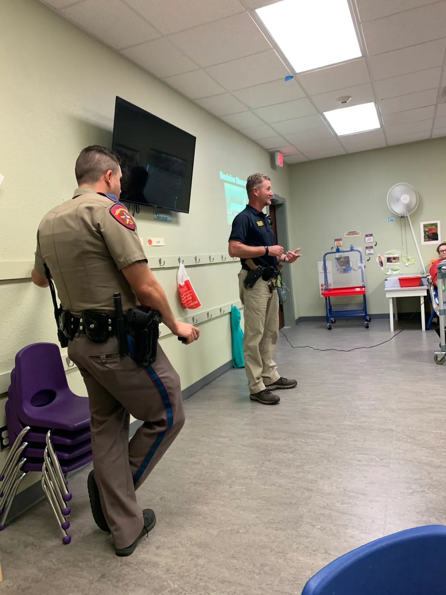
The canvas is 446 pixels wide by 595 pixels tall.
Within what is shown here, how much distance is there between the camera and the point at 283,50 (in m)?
3.11

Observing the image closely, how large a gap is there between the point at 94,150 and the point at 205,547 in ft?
5.44

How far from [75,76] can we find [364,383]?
3.17 metres

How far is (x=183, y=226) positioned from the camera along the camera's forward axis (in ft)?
12.1

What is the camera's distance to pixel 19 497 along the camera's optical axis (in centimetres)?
202

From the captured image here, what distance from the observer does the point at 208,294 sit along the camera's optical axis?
4.11 metres

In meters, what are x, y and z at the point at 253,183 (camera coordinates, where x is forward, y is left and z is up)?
(3.41, -0.25, 0.93)

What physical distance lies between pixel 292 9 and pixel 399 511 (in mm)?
2877

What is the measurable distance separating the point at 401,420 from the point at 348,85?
3.03m

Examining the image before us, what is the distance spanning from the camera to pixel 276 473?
7.30 feet

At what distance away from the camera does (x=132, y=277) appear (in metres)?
1.52

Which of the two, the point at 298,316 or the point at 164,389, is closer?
the point at 164,389

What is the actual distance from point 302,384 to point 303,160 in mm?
4488

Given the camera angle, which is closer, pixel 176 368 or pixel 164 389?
pixel 164 389

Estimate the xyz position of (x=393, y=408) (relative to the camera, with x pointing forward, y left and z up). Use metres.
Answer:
(2.99, -1.22, -0.80)

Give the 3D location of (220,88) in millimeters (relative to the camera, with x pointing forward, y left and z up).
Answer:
(3699, 24, 1857)

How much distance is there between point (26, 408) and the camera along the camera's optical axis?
1899 mm

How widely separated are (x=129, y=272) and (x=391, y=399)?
248 centimetres

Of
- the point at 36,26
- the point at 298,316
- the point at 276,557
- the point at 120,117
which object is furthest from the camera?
the point at 298,316

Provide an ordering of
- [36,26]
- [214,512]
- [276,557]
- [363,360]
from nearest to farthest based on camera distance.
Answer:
[276,557] → [214,512] → [36,26] → [363,360]

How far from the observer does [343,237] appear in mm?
6895

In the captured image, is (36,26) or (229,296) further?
(229,296)

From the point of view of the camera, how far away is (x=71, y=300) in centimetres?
160
